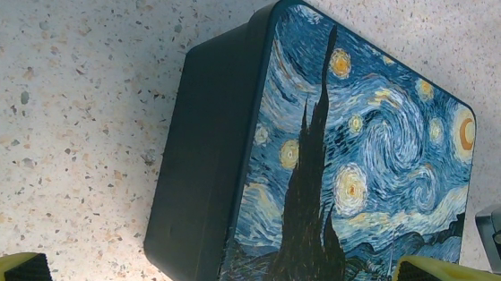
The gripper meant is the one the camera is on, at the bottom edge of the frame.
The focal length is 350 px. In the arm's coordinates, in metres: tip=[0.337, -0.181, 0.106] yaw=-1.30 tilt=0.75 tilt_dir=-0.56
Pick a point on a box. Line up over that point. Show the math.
Box: pixel (316, 160)
Spot straight below the gripper: (111, 214)
Error right in the image ~ 0.060 m
Error up in the image ~ 0.029 m
Image right, in the arm's axes = (cos(yaw), sin(yaw)) = (cos(-1.30), sin(-1.30)) = (0.267, -0.964)
Image up, in the arm's axes = (-sin(yaw), cos(yaw)) = (0.964, 0.267)
Move = error right * image right + error up * image up = 0.060 * (0.267, -0.964) + 0.029 * (0.964, 0.267) = (0.044, -0.050) m
Goal = tip + move = (0.337, -0.181) + (0.044, -0.050) = (0.381, -0.231) m
Length of the move = sqrt(0.044**2 + (-0.050)**2) = 0.067 m
Lined up before the move (within 0.02 m)? 0.067 >= 0.02, so no
